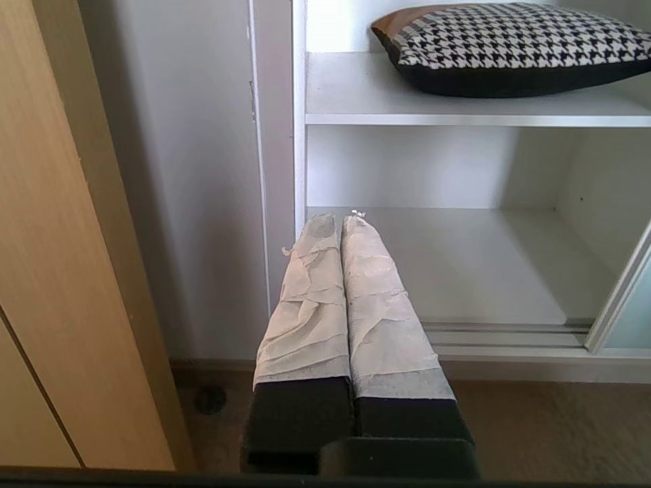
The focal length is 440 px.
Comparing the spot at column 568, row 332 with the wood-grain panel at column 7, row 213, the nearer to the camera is the wood-grain panel at column 7, row 213.
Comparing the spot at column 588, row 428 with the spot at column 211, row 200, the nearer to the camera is the spot at column 211, row 200.
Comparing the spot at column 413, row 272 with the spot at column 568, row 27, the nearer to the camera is the spot at column 568, row 27.
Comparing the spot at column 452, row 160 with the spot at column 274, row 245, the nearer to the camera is the spot at column 274, row 245.
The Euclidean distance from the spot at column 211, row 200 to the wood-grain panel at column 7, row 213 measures 14.4 inches.
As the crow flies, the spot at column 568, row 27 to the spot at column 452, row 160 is 21.6 inches.
